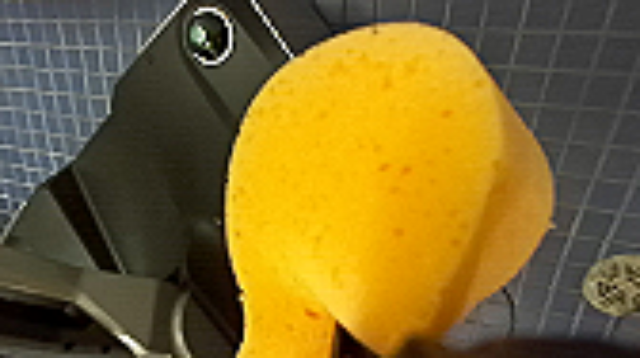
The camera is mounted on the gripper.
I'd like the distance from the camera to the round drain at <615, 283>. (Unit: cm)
The camera is separated from the round drain at <615, 283> by 56.2 cm.
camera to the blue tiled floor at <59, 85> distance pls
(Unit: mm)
The camera is separated from the blue tiled floor at <59, 85> by 783 mm.
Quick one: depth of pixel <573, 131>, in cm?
The depth of pixel <573, 131> is 51.0 cm.
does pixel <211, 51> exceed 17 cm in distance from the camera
yes
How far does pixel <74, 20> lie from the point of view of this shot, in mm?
Looking through the camera, pixel <74, 20> is about 716 mm away.
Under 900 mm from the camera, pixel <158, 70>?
yes
